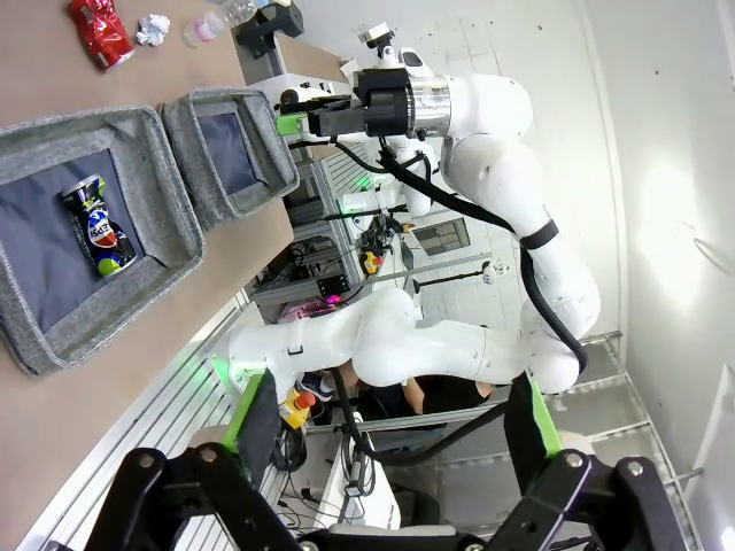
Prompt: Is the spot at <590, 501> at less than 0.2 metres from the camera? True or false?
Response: True.

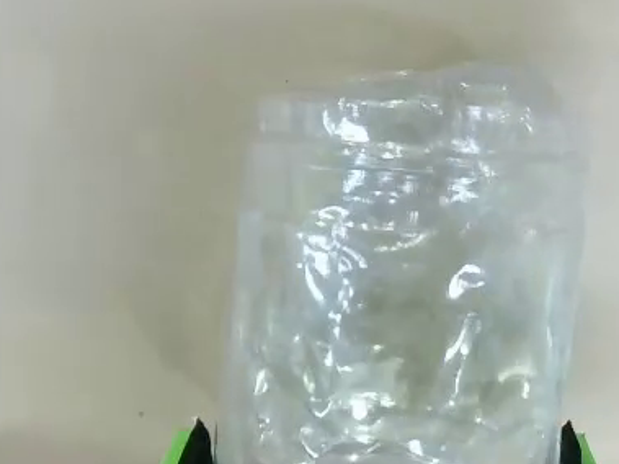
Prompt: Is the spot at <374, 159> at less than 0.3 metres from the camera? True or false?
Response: True.

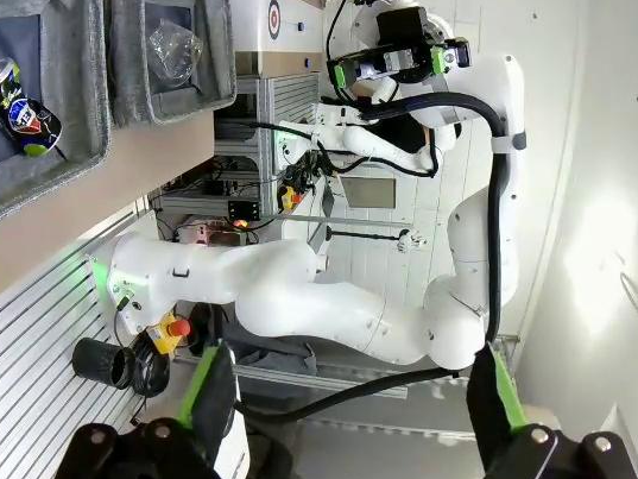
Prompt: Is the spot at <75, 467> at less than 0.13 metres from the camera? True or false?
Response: True.

